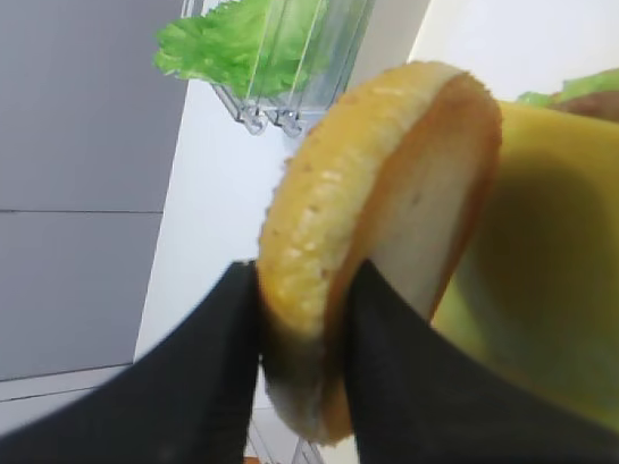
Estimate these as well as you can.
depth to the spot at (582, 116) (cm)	15
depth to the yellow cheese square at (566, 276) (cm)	15
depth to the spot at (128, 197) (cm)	97
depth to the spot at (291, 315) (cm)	10
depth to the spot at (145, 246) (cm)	105
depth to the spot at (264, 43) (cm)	25
